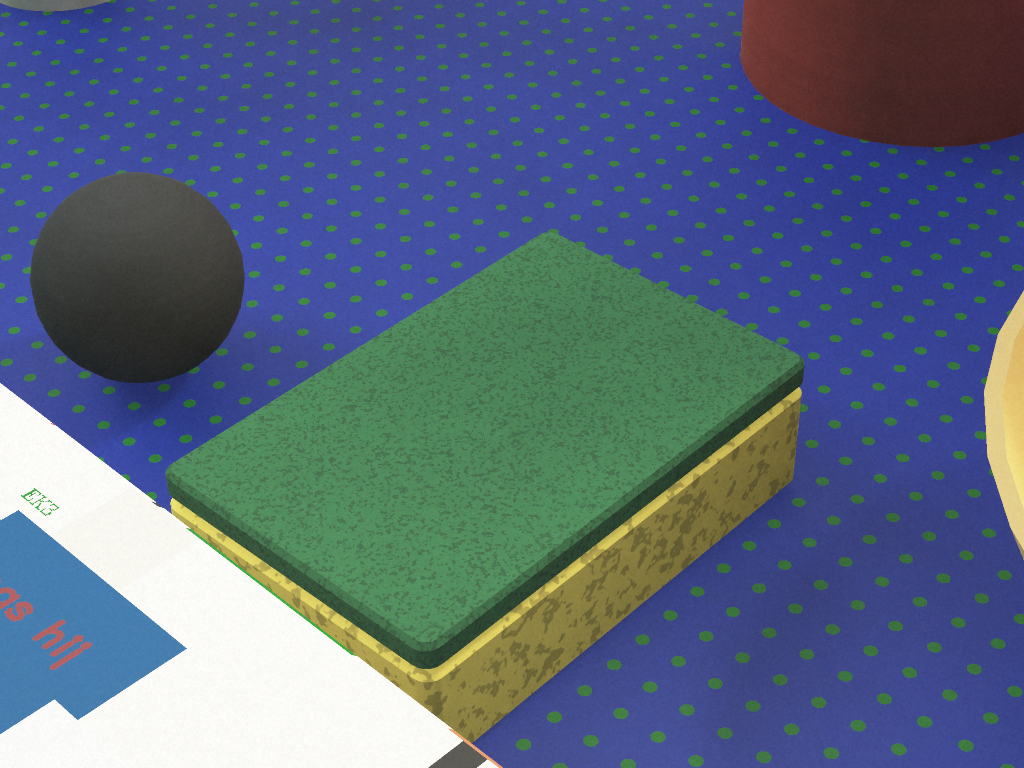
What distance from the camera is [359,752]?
0.198 meters

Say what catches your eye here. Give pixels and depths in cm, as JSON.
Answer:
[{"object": "sponge", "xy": [501, 473], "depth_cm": 33.5}]

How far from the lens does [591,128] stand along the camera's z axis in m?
0.484

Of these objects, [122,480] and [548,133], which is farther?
[548,133]

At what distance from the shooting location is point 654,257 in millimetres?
440

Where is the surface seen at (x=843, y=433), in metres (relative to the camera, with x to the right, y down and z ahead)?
(0.067, 0.010, 0.390)

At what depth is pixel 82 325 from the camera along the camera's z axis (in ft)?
1.250

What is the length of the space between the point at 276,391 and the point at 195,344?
0.074 ft

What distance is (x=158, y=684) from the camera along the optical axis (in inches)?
8.12

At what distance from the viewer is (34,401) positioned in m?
0.402

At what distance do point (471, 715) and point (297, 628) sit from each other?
113 mm

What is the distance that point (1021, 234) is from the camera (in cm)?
44.5

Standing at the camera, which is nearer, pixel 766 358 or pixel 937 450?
pixel 766 358

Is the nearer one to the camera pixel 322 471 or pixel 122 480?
pixel 122 480

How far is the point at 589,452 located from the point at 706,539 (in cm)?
3.4

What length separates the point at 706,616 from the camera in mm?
350

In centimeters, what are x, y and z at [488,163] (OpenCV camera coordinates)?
(-0.6, -5.4, 47.2)

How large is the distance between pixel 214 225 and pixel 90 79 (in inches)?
5.38
